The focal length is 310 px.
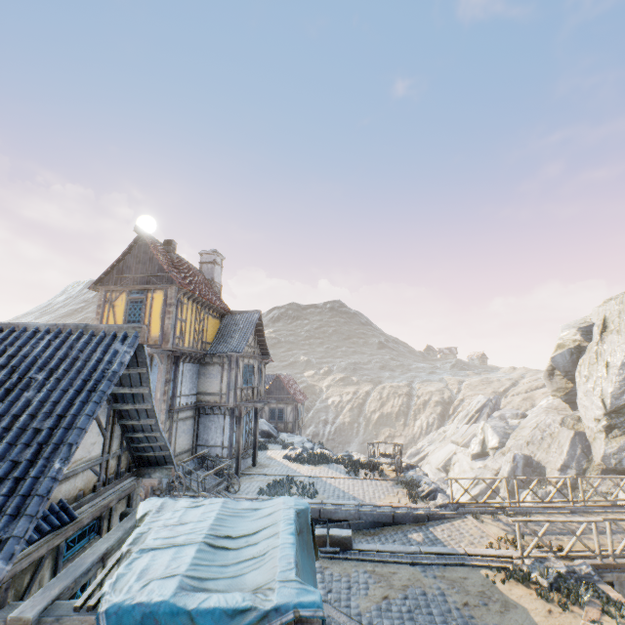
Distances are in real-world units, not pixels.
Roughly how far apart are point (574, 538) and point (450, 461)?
113ft

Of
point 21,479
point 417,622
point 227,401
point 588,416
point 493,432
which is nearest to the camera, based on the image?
point 21,479

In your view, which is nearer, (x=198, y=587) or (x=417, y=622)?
(x=198, y=587)

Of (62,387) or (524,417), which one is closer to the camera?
(62,387)

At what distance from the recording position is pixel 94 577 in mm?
5219

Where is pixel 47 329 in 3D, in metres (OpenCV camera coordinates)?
(-4.53, 0.29, 5.34)

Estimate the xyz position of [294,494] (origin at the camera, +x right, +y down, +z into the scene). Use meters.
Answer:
(-0.87, 8.79, 15.08)

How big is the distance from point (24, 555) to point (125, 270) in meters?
14.5

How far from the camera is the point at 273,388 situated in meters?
33.9

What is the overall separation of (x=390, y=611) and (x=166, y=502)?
6.17 meters

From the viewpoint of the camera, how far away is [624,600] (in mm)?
8086

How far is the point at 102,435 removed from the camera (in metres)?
5.85

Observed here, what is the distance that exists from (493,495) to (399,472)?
780 inches

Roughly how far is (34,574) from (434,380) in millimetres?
83812

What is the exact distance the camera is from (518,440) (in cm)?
3394

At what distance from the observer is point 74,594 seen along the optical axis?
401 cm

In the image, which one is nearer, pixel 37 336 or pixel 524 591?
pixel 37 336

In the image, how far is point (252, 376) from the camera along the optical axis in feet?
68.8

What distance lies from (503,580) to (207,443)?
15.0 meters

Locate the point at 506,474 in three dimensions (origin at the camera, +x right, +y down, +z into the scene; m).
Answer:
(18.91, 15.77, 30.48)

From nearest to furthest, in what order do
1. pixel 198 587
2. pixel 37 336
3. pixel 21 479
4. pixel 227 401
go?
1. pixel 21 479
2. pixel 198 587
3. pixel 37 336
4. pixel 227 401

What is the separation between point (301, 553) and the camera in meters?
5.37

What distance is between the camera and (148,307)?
15320mm
